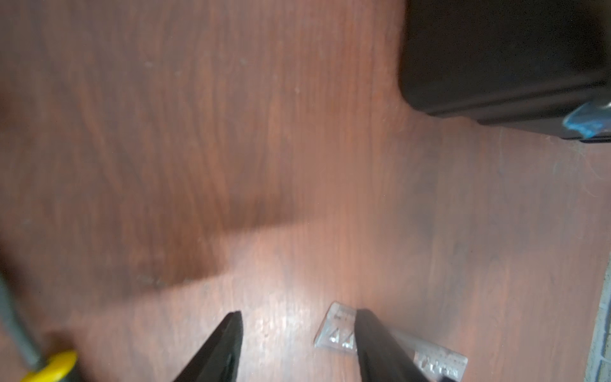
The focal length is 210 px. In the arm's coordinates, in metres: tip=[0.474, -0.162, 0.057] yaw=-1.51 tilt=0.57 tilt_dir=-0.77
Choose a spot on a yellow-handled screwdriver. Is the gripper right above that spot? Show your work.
Yellow-handled screwdriver: at (56, 369)
Going straight down, the gripper lands at: (274, 275)
Error right in the image ≈ -0.094 m
Error up in the image ≈ -0.014 m
Image right, in the arm's axes = (cos(yaw), sin(yaw)) = (cos(-1.51), sin(-1.51)) = (0.061, -0.998)
Image up, in the arm's axes = (-sin(yaw), cos(yaw)) = (0.998, 0.061)
Move = error right × image right + error up × image up = -0.094 × (0.061, -0.998) + (-0.014) × (0.998, 0.061) = (-0.020, 0.093) m
Target = tip + move = (0.474, -0.162) + (-0.020, 0.093) = (0.454, -0.069) m
Distance to move = √((-0.020)² + 0.093²) = 0.095 m
Lined up (within 0.02 m)? 0.095 ≥ 0.02, so no
